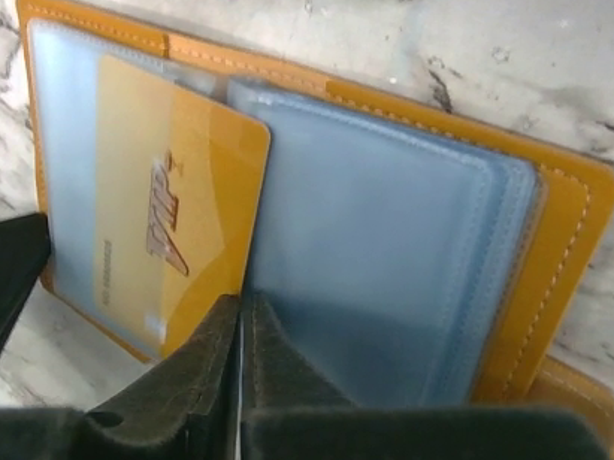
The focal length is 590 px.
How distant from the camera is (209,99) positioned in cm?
13.4

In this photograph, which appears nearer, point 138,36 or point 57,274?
point 138,36

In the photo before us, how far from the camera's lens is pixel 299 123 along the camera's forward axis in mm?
125

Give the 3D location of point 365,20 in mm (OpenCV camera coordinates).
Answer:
(12, -42, 119)

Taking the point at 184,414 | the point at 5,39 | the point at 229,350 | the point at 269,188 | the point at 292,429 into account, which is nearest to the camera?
the point at 292,429

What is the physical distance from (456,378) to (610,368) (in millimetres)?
29

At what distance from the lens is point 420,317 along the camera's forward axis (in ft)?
0.415

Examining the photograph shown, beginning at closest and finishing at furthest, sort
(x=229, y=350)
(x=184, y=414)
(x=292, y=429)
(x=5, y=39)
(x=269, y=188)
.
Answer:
(x=292, y=429), (x=184, y=414), (x=229, y=350), (x=269, y=188), (x=5, y=39)

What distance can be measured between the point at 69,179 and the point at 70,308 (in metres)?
0.060

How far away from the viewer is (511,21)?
0.106 meters

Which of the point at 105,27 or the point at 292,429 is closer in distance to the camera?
the point at 292,429

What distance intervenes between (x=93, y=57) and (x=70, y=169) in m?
0.038

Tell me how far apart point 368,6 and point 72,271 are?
0.129 m

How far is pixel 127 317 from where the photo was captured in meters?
0.181

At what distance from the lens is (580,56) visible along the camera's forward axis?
0.335 ft

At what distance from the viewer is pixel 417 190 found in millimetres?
117

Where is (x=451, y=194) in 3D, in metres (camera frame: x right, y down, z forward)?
(0.027, -0.007, 0.113)

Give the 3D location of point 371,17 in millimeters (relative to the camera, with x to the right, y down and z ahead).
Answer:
(13, -42, 118)

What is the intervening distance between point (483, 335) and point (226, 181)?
0.067 m

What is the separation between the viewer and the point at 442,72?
11.5 cm

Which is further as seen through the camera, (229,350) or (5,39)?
(5,39)

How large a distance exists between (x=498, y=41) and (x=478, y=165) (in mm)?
22

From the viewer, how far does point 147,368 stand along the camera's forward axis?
0.647ft
